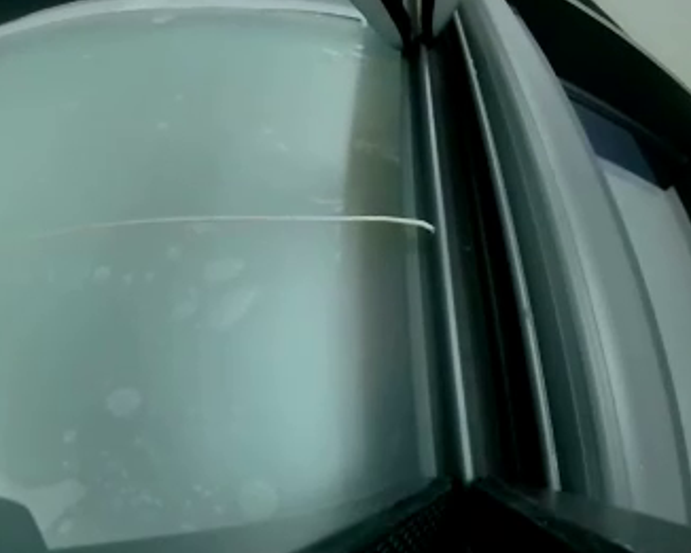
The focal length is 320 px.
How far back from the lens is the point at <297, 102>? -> 27.3 centimeters
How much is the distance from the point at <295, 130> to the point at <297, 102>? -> 3.7 centimeters
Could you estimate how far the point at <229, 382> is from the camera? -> 16.6 centimeters
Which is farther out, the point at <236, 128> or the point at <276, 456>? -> The point at <236, 128>
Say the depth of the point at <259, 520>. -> 13.5 centimeters
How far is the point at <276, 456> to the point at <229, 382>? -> 4.4 centimeters
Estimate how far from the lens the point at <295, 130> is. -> 25.7 centimeters
